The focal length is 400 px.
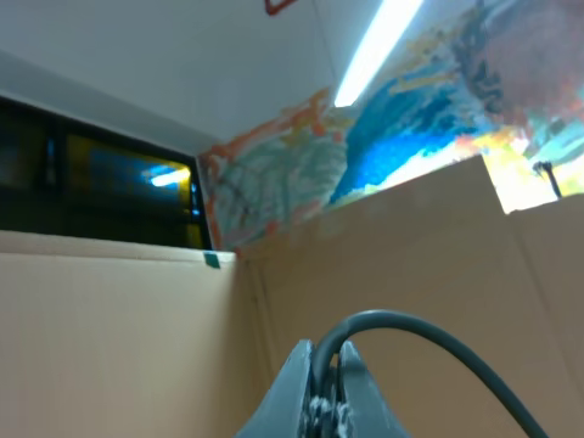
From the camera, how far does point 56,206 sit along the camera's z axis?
288.5 cm

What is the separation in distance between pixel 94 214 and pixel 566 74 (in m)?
3.37

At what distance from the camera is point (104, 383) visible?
667 millimetres

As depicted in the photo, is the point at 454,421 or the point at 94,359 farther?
the point at 454,421

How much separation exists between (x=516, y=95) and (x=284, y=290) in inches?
86.19

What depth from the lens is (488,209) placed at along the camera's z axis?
0.80m

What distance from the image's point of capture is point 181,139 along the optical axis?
3759mm

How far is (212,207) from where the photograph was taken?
3.99m

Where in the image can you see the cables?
[427, 335]

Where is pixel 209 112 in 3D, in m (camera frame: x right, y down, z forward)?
(-0.691, -0.908, 3.442)

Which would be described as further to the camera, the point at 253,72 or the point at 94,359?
the point at 253,72

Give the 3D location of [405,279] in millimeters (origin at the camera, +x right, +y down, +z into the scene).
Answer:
(260, 137, 878)

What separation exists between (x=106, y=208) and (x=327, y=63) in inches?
81.91

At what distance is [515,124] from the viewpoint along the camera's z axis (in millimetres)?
2372

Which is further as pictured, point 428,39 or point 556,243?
point 428,39

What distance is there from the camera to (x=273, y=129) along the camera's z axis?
3.68 metres

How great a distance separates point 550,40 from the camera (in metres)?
2.26

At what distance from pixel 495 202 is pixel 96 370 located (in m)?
0.81
